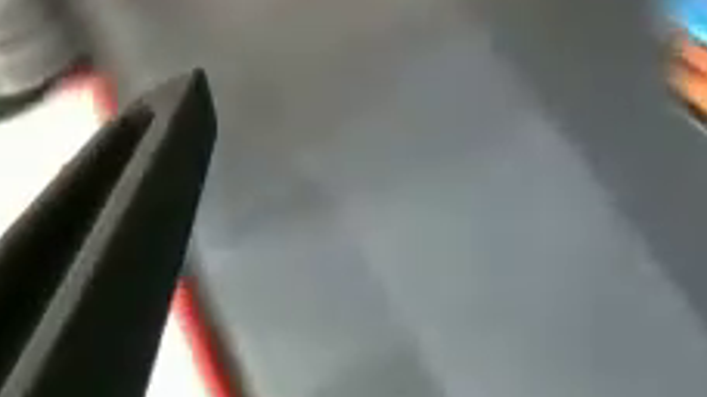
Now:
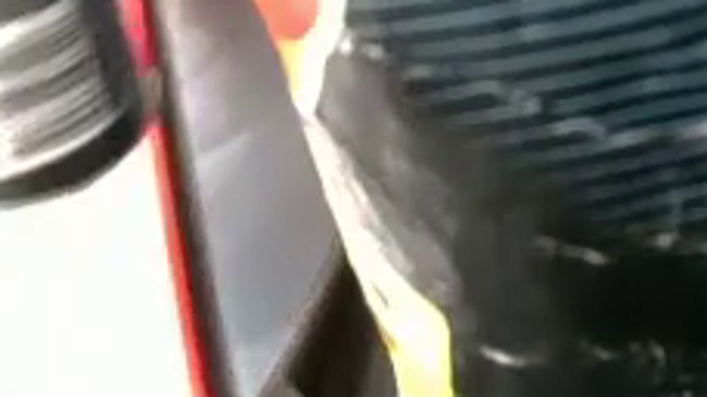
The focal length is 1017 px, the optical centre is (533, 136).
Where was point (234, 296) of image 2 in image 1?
hidden
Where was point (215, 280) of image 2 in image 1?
hidden
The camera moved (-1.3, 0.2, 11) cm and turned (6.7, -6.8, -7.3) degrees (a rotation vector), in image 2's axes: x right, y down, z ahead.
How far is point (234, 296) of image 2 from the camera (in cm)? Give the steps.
Match in image 1: hidden, so can't triangulate
Depth ~ 29.0 cm
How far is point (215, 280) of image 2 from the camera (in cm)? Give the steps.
Match in image 1: hidden, so can't triangulate
Depth ~ 29.4 cm
